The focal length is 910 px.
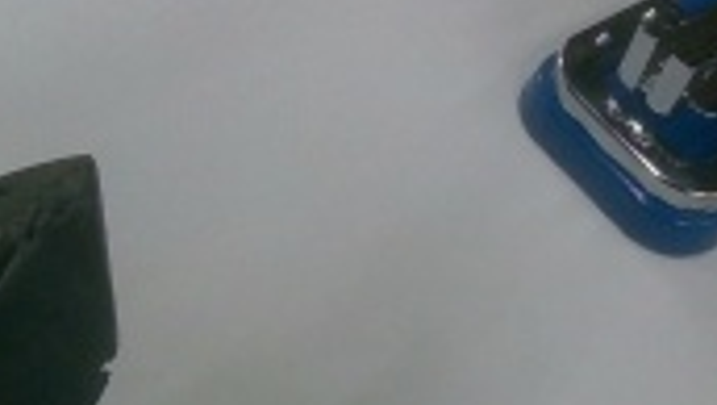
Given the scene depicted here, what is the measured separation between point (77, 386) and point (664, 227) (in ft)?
0.457

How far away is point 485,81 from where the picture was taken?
0.220m

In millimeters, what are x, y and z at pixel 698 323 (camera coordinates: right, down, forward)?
(72, 25, 188)

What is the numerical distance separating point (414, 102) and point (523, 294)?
5.5 cm

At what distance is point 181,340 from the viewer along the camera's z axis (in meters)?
0.175

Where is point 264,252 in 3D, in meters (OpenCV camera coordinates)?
(-0.019, 0.010, 0.187)

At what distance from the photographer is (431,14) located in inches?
9.11

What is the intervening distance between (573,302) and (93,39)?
125mm

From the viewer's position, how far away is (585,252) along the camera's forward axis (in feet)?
0.639

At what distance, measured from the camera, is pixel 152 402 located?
168 mm

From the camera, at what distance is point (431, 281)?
7.37 inches

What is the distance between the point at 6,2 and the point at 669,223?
0.529 ft

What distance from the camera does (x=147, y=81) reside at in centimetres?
20.9

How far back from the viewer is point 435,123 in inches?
8.31

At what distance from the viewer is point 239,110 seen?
0.207 metres

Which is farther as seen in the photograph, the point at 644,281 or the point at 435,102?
the point at 435,102

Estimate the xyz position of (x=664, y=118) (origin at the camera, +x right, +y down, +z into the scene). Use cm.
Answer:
(6.8, -1.8, 19.5)

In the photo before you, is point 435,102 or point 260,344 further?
point 435,102

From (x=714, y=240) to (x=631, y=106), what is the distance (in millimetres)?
35

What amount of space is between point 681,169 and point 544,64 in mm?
42
